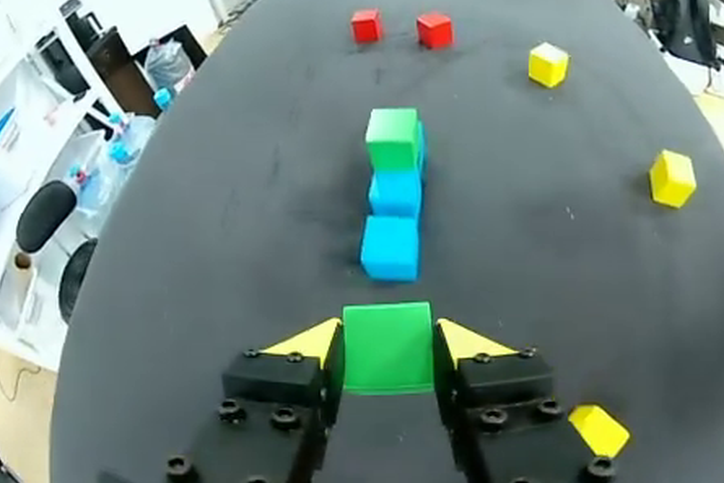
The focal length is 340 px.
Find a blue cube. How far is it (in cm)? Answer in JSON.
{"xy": [392, 236], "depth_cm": 20.6}
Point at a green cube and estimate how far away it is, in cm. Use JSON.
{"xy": [389, 337], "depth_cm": 10.7}
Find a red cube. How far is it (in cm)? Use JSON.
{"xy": [431, 25], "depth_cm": 35.1}
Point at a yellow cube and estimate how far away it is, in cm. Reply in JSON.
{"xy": [547, 60], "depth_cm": 29.0}
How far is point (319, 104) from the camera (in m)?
0.340
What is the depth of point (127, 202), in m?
0.308
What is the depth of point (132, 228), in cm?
28.3
